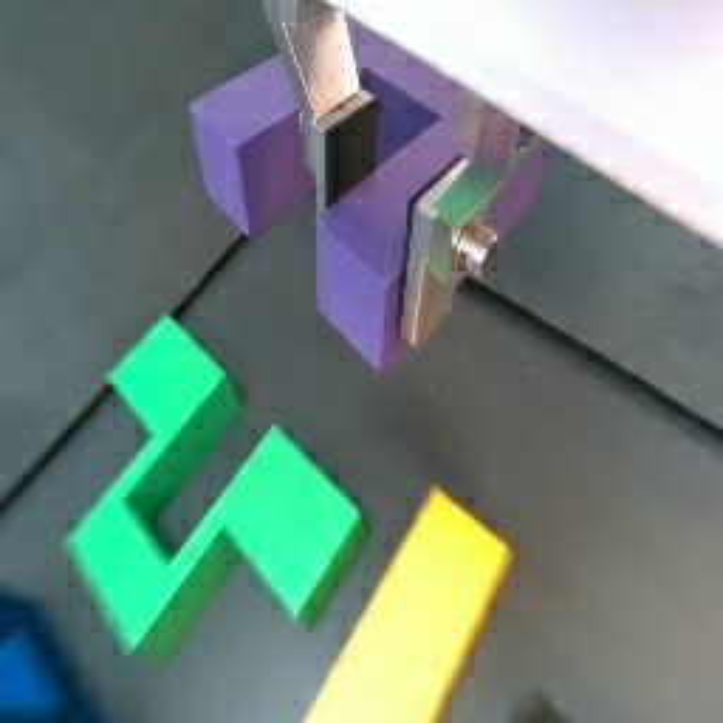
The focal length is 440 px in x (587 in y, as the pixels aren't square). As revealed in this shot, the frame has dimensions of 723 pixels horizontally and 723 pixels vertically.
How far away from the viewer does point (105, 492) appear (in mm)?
264

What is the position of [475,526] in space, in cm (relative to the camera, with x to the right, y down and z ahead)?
(5.3, 5.3, 19.2)

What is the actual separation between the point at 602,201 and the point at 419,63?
125 mm

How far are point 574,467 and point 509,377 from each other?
52 millimetres

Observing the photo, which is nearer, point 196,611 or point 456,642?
point 456,642

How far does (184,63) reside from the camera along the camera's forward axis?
0.311 m

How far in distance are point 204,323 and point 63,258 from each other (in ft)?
0.296

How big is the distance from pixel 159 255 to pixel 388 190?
0.686 ft

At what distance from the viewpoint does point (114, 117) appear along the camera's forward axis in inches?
11.37

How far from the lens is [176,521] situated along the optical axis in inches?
9.85

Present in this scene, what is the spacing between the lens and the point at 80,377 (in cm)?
28.2

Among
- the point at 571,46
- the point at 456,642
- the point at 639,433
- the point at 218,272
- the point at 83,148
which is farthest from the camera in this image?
the point at 218,272

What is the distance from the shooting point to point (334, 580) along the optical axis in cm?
21.6

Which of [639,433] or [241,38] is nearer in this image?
[639,433]

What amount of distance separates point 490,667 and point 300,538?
0.098 meters

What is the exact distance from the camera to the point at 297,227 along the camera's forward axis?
0.342 metres

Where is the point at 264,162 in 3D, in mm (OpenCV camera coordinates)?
(-37, -63, 182)

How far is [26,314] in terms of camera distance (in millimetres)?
267

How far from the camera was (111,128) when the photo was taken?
28.8cm

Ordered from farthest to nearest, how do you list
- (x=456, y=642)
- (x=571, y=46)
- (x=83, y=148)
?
1. (x=83, y=148)
2. (x=456, y=642)
3. (x=571, y=46)

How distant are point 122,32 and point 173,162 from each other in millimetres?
67

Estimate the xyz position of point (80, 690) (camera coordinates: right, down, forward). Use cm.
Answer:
(-13.2, 11.9, 21.3)

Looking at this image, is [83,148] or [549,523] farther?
[83,148]
